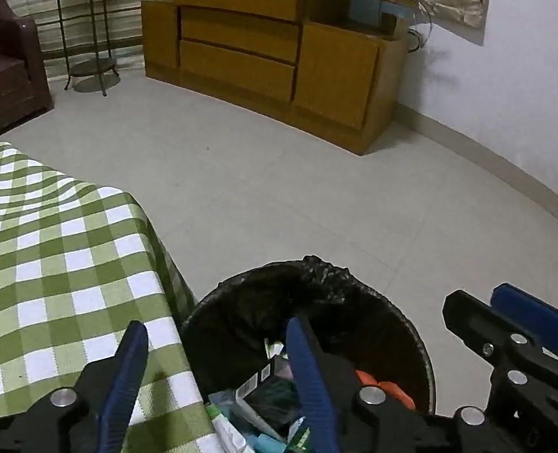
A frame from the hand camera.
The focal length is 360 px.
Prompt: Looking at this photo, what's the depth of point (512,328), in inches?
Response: 4

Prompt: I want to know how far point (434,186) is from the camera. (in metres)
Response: 1.34

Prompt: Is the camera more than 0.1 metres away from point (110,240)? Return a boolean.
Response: True

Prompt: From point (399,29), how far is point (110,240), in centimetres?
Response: 151

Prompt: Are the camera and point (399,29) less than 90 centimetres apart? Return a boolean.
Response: False

